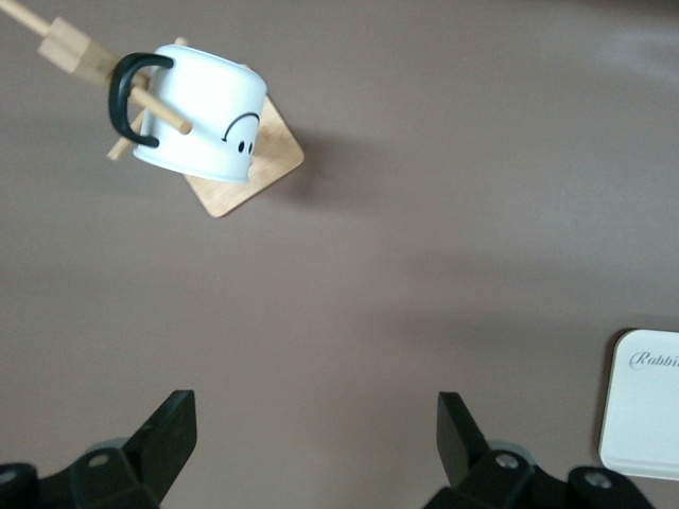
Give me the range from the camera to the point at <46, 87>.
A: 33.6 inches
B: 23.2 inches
B
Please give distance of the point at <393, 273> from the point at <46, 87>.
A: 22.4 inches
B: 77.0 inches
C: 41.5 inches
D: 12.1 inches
A
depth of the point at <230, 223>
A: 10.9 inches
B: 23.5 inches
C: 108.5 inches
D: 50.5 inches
B
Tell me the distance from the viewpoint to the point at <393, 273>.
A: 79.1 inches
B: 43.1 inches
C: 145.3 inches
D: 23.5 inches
D
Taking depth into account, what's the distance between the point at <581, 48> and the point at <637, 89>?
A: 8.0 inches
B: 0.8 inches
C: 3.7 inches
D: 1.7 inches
C
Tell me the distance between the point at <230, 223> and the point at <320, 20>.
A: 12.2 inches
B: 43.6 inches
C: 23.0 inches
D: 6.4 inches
A
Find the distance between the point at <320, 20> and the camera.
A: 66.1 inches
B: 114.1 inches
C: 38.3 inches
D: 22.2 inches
D
